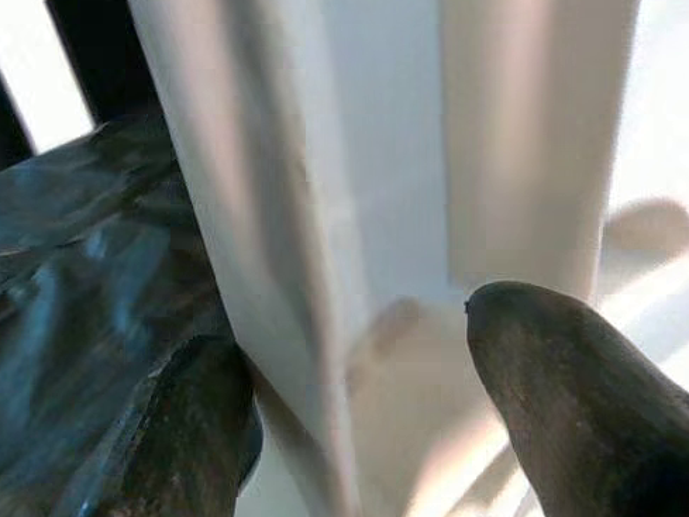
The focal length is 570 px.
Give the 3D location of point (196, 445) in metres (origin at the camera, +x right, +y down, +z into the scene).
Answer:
(-0.019, 0.024, 0.071)

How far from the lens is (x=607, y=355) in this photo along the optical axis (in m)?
0.074

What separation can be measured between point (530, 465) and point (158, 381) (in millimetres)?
53

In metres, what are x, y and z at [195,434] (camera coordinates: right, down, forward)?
(-0.019, 0.022, 0.071)

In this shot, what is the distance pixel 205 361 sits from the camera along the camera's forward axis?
8.3cm

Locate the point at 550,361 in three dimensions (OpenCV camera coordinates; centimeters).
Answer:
(2.6, 1.3, 7.4)

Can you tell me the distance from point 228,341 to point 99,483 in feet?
0.097

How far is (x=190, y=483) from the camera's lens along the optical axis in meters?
0.067

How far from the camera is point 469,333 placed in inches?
3.97

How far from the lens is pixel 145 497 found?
0.193ft

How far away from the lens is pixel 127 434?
0.207 ft

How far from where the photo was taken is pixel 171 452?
0.213 ft

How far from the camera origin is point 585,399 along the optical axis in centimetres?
6.9

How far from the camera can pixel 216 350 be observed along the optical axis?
88 mm

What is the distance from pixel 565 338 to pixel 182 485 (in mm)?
50
